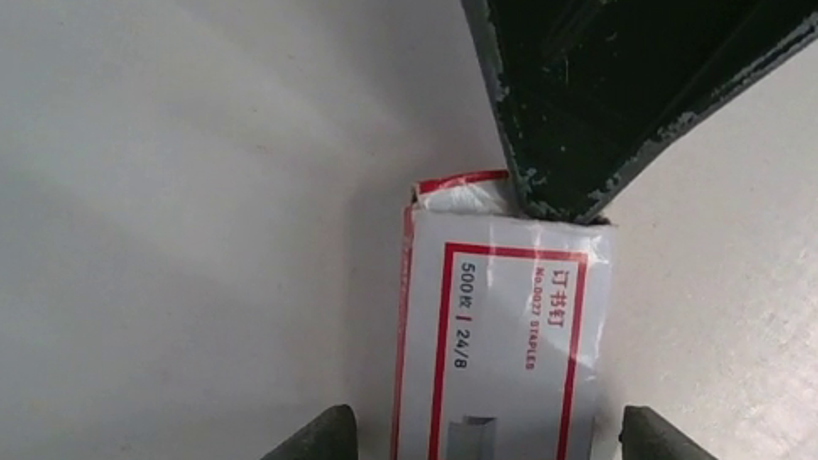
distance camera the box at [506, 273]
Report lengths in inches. 5.2
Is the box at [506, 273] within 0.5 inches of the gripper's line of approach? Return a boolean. false
